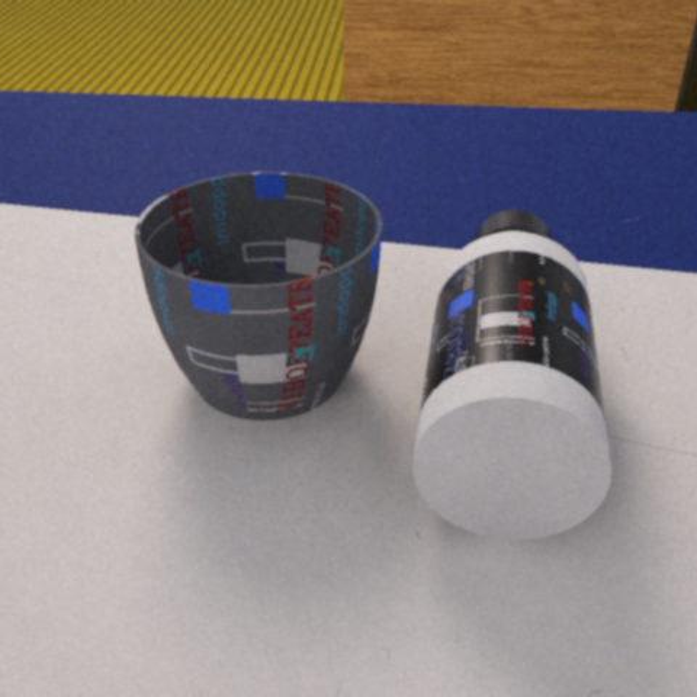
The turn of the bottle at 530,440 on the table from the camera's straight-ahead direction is 9 degrees.
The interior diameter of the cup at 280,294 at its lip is 0.075 metres.
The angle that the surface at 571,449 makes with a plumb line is 0 degrees.
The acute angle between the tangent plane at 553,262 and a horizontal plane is 24 degrees.
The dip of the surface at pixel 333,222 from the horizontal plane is 86 degrees.
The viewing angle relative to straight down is 54 degrees.
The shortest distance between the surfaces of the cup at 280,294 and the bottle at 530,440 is 0.020 metres.
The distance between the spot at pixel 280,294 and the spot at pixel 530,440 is 0.079 metres.
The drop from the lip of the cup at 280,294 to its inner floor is 0.057 metres.
